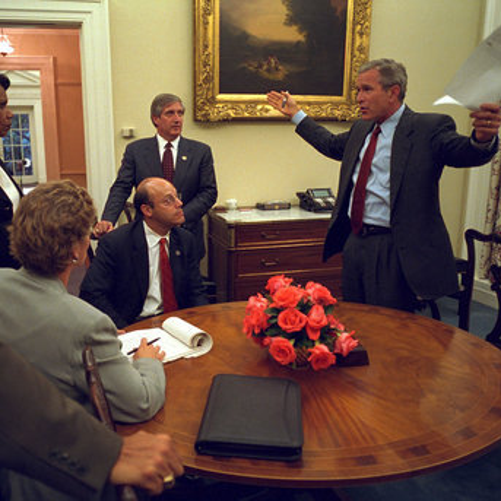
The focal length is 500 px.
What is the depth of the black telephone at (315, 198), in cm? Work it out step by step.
Edges: (297, 197), (335, 196)
Actual size across the view ~ 33.6 cm
Apparent size = sqrt((335 - 297)**2 + (197 - 196)**2) = 38 px
Distance = focal length * actual size / apparent size = 500 * 33.6 / 38 = 442.1 cm
